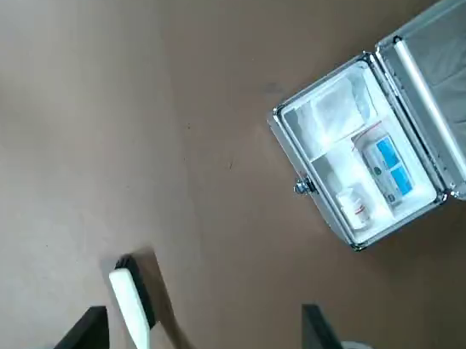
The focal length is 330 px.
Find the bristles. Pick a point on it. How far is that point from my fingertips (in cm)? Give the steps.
Where the fingertips would meet: at (207, 308), depth ≈ 15.6 cm
Bristles: at (144, 297), depth ≈ 62.0 cm
Ahead = object depth − fingertip depth = 62.0 − 15.6 = 46.4 cm
Right of the fingertips ≈ -14.5 cm
Down from the fingertips ≈ 14.2 cm
Distance = √(ahead² + right² + down²) = √(46.4² + (-14.5)² + 14.2²) = 50.6 cm
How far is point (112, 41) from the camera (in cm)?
57.0
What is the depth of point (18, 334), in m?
0.653
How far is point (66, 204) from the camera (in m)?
0.614
